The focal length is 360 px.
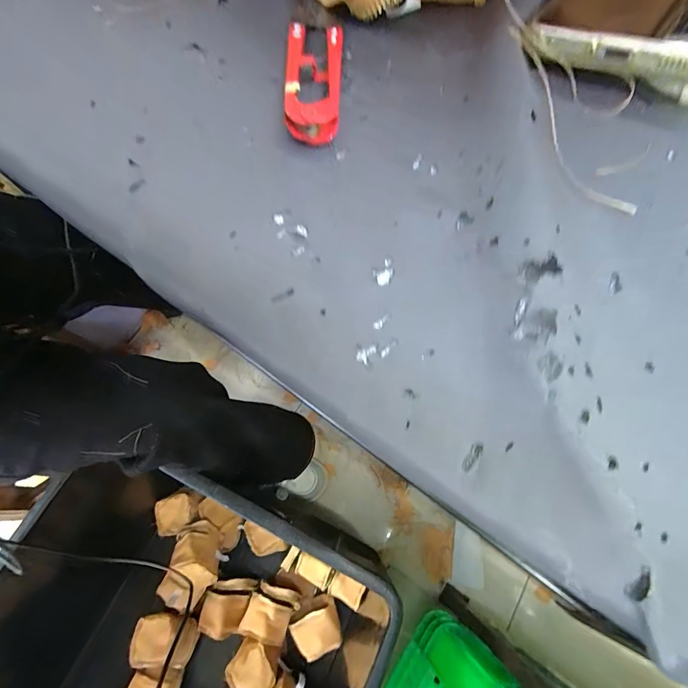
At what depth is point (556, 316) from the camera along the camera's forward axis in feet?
0.323

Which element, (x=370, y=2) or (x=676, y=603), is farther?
(x=370, y=2)

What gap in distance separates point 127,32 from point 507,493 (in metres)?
0.258

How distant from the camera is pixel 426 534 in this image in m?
0.771

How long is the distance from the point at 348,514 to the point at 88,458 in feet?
1.901

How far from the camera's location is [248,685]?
620mm

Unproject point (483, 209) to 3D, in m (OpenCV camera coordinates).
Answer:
(0.047, -0.045, 0.121)

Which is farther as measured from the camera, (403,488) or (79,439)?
(403,488)

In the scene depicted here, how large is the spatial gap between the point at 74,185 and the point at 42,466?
1.193 ft

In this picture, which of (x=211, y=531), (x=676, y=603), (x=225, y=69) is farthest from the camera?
(x=211, y=531)

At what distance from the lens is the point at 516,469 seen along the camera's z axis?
90 millimetres

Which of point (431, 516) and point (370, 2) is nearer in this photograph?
point (370, 2)

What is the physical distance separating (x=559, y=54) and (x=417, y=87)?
0.058 metres

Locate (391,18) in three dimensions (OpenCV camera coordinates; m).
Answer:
(0.024, -0.163, 0.179)

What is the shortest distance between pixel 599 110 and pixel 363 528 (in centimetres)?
82.4

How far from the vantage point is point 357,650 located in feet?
2.110

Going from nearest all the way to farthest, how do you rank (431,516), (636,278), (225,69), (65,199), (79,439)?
(636,278)
(65,199)
(225,69)
(79,439)
(431,516)

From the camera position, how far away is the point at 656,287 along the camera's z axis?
0.376 ft

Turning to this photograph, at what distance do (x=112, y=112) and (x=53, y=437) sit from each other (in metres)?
0.331

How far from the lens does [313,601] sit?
71.8 cm

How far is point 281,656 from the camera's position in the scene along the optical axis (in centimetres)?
67.0

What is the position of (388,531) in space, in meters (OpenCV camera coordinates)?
(0.098, 0.409, 0.783)

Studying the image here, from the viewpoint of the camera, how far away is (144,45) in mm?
171
